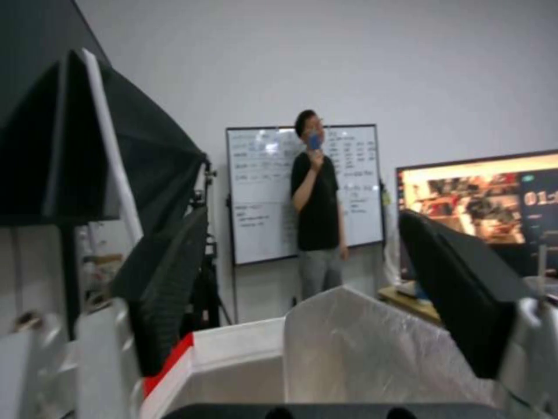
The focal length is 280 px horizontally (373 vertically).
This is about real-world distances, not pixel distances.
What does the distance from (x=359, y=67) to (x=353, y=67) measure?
61mm

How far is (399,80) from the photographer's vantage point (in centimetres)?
284.1

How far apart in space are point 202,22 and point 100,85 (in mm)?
1807

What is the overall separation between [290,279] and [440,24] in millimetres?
2540

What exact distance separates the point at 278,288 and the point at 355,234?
0.839 meters

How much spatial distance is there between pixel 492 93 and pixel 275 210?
8.467 ft

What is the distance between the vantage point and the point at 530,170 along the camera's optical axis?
1018mm

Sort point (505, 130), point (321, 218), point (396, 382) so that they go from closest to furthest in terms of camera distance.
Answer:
point (396, 382)
point (321, 218)
point (505, 130)

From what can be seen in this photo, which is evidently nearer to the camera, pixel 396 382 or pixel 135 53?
pixel 396 382

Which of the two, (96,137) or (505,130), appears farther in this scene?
(505,130)

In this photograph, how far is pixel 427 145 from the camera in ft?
9.453

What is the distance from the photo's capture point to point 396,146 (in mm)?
2823

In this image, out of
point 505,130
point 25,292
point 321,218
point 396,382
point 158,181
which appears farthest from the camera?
point 505,130

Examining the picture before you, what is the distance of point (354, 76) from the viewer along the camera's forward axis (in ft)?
9.050

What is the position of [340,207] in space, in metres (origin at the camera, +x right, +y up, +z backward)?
(0.539, 0.025, -2.516)

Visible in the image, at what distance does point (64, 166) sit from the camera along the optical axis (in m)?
0.802

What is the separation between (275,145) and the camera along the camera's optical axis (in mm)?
2478

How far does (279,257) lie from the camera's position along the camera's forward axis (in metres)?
2.477

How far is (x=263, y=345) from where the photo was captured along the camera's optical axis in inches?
12.08

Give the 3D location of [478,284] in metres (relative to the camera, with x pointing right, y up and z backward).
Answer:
(0.061, -0.017, -0.086)

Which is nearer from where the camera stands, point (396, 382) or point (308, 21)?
point (396, 382)

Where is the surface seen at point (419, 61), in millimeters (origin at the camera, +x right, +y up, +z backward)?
(1431, 1158, -2883)

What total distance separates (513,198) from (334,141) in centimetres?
172.6
